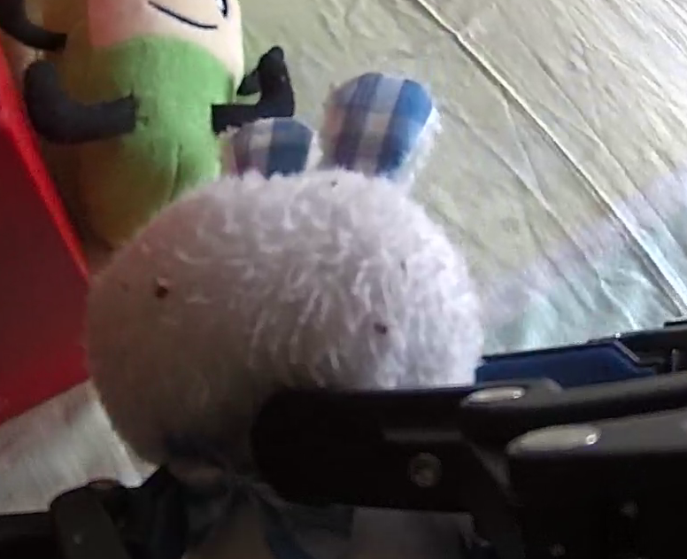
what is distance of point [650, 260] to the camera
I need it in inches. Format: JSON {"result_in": 10.2}
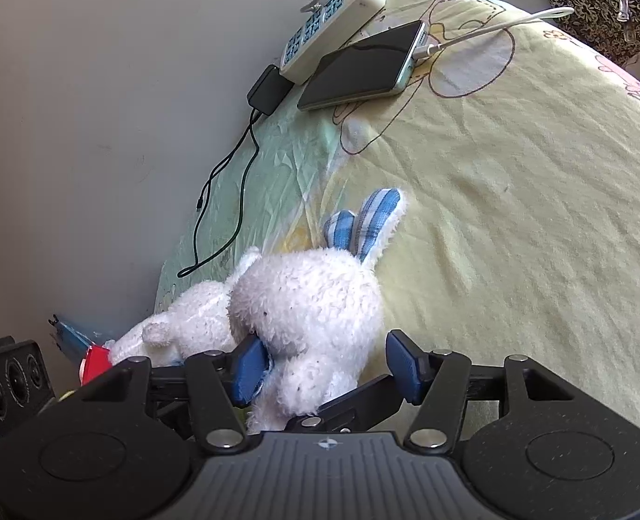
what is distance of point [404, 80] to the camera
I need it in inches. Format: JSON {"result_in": 8.8}
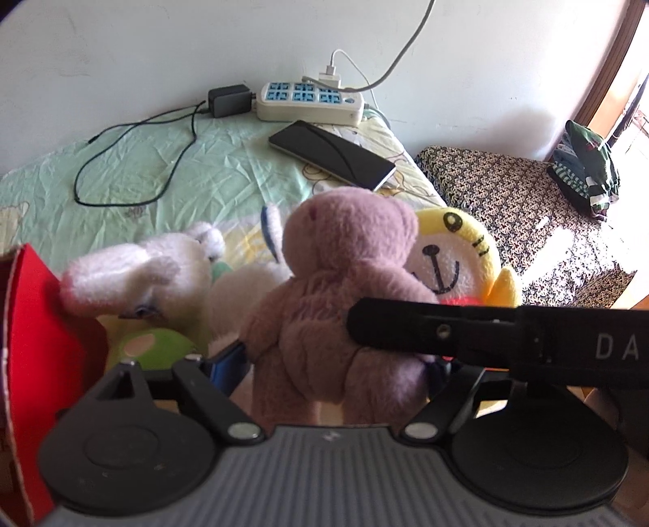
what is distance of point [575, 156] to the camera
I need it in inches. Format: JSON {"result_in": 26.3}
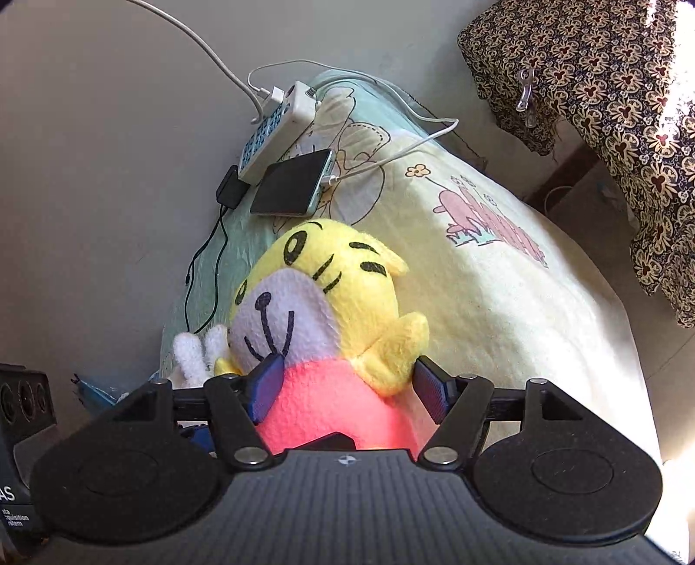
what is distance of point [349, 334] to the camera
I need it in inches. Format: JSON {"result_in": 5.2}
